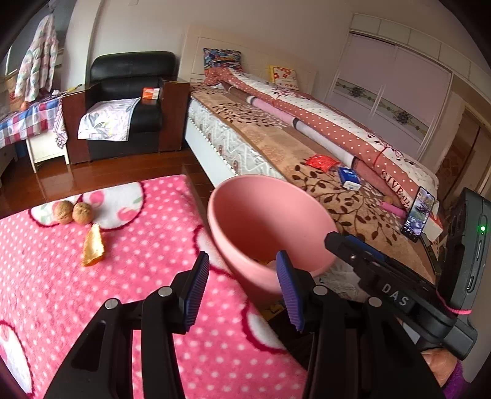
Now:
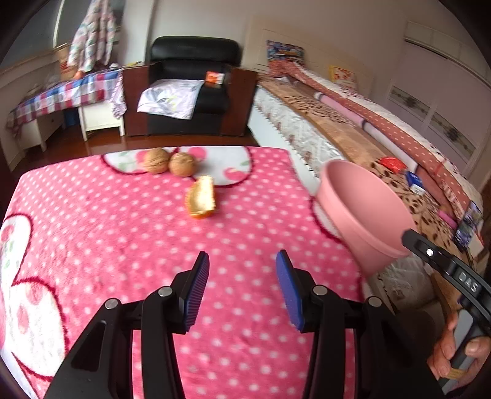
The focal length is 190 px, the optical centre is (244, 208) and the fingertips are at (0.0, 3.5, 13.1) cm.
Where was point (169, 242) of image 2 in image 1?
[75, 287]
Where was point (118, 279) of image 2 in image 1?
[47, 318]
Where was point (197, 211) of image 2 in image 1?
[91, 257]
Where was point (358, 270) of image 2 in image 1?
[245, 300]
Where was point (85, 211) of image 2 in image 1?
[22, 263]
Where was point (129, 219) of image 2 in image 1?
[49, 269]
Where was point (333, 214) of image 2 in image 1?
[219, 241]
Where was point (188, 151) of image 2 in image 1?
[88, 198]
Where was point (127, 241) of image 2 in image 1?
[49, 287]
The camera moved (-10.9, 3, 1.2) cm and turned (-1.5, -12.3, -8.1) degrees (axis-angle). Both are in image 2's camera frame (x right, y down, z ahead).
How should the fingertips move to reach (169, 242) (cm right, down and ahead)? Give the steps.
Match in image 1: (75, 287)
Lens distortion: too large to triangulate
Depth ≈ 18.0 cm
Right of the camera ≈ -7.5 cm
Down from the camera ≈ 3.5 cm
Offset = (right, down, depth) − fingertips = (-7.5, 3.5, 18.0) − (0.0, 3.5, 13.1) = (-7.5, 0.0, 4.9) cm
Between the fingers? no
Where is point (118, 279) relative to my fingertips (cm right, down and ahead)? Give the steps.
Match in image 1: (47, 318)
Lens distortion: too large to triangulate
Depth ≈ 13.9 cm
Right of the camera ≈ -11.7 cm
Down from the camera ≈ 6.6 cm
Offset = (right, down, depth) − fingertips = (-11.7, 6.6, 13.9) − (0.0, 3.5, 13.1) = (-11.7, 3.1, 0.8) cm
Between the fingers? no
